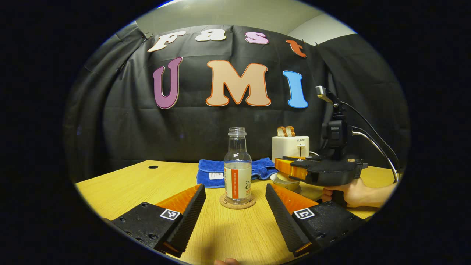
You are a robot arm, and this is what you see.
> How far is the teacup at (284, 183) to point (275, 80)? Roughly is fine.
about 0.66 meters
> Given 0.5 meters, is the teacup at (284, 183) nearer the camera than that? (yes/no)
yes
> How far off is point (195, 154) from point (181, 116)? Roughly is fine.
about 0.25 meters
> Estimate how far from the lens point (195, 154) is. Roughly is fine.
about 0.62 meters
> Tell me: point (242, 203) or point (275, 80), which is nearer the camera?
point (242, 203)
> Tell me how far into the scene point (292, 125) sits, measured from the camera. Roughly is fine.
about 0.65 meters
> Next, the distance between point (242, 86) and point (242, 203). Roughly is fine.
about 0.61 meters
